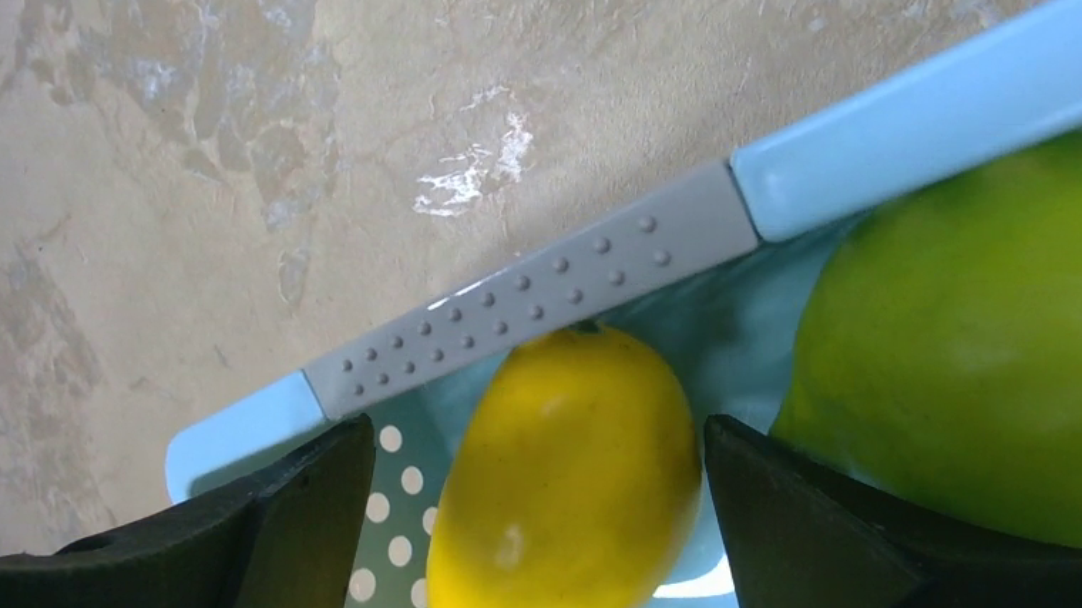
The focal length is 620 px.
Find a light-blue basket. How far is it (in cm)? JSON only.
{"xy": [1040, 77], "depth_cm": 6.6}
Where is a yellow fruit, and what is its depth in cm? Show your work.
Position in the image: (571, 490)
Endpoints: (453, 465), (675, 559)
Apparent span = √((675 − 453)² + (559 − 465)²) = 241 px
Real span ≈ 5.4 cm
Distance from the camera = focal length × real span ÷ apparent span = 620 × 5.4 ÷ 241 = 13.9 cm
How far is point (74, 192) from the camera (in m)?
0.268
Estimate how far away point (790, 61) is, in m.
0.134
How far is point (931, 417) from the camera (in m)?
0.085
